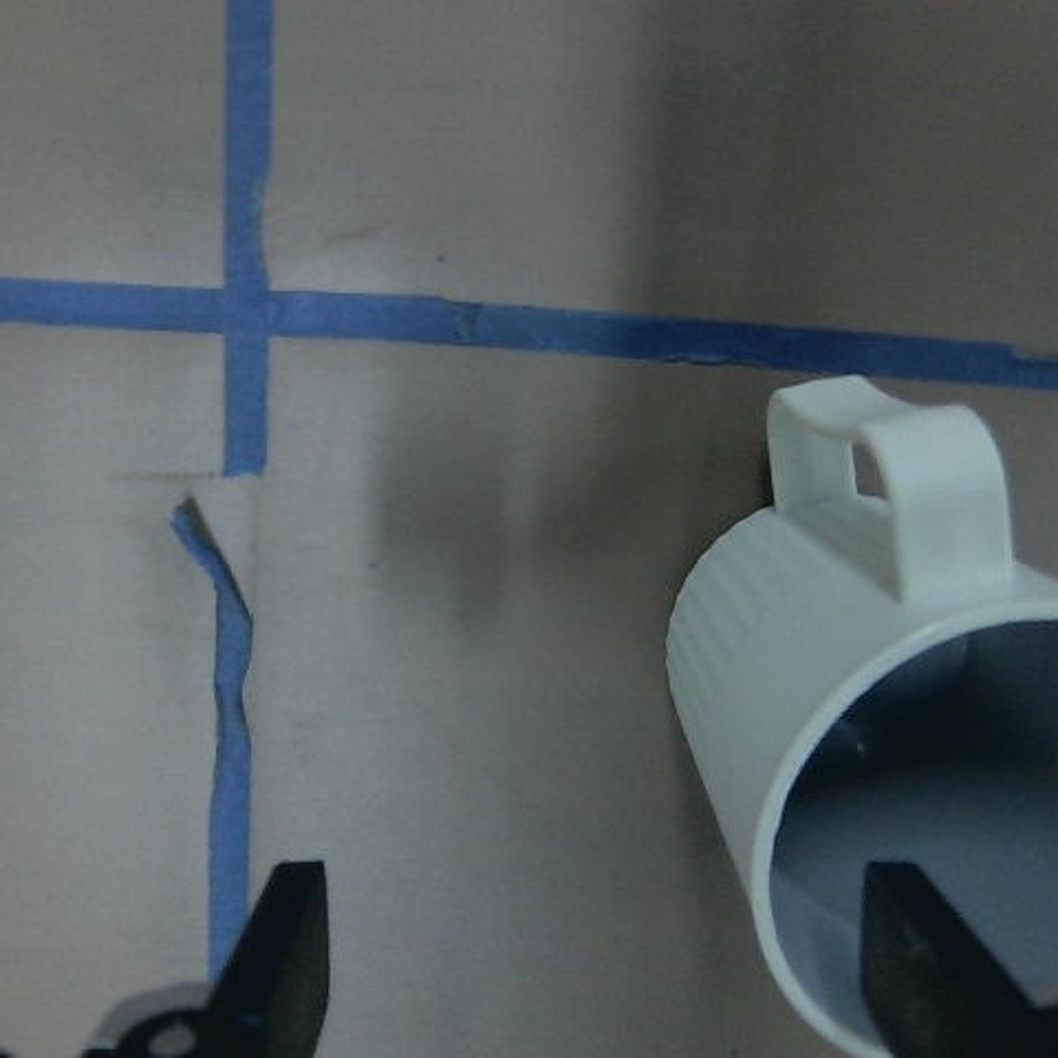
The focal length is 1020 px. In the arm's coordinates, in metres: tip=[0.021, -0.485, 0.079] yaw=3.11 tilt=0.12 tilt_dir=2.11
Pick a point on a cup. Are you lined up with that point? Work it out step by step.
Cup: at (933, 743)
Spot straight below the gripper: (538, 686)
Gap right in the image ~ 0.098 m
Gap up in the image ~ -0.017 m
Image right, in the arm's axes = (cos(yaw), sin(yaw)) = (cos(3.11), sin(3.11)) = (-1.000, 0.032)
Image up, in the arm's axes = (-sin(yaw), cos(yaw)) = (-0.032, -1.000)
Move = gap right * image right + gap up * image up = 0.098 * (-1.000, 0.032) + (-0.017) * (-0.032, -1.000) = (-0.097, 0.020) m
New position = tip + move = (0.021, -0.485) + (-0.097, 0.020) = (-0.076, -0.465) m
Length of the move = sqrt((-0.097)**2 + 0.020**2) = 0.099 m
Lined up (within 0.02 m)? 0.099 >= 0.02, so no
